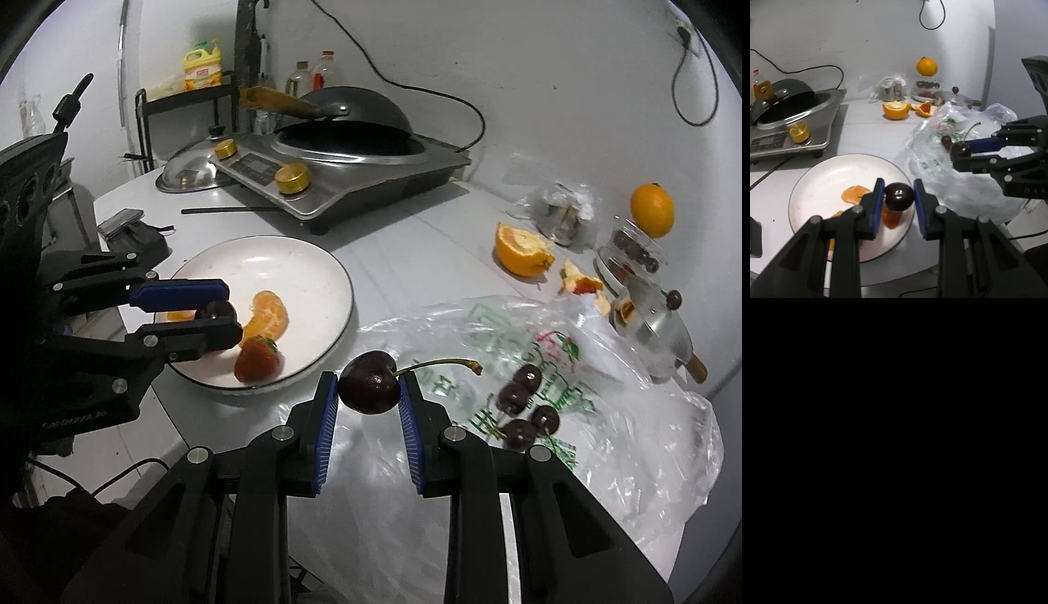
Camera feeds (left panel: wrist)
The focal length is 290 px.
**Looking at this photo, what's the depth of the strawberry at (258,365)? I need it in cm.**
18.9 centimetres.

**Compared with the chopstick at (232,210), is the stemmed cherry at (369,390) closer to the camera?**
Yes.

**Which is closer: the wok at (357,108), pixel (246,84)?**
The wok at (357,108).

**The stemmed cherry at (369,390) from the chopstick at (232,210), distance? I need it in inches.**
15.9 inches.

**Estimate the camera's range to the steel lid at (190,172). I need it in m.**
0.483 metres.

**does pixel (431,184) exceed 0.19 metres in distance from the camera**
Yes.

